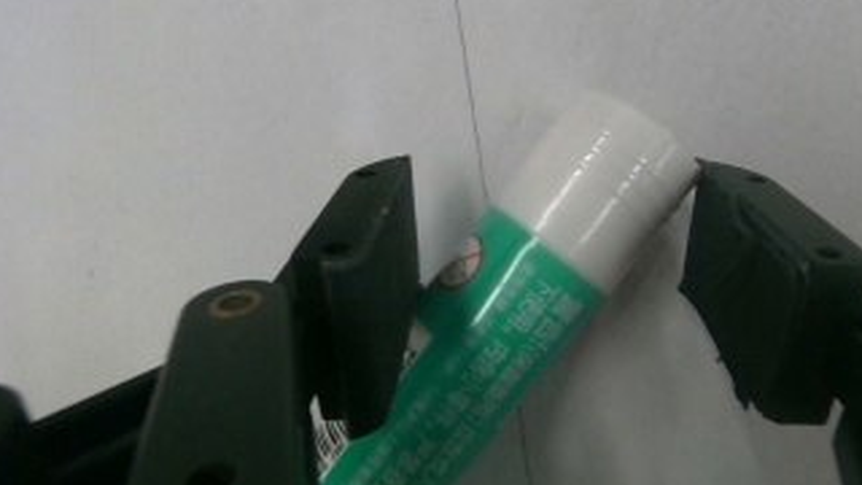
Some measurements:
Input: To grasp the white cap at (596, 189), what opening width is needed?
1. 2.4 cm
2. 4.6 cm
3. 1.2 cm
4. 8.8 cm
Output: 1.
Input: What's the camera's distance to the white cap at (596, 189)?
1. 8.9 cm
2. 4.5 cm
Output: 1.
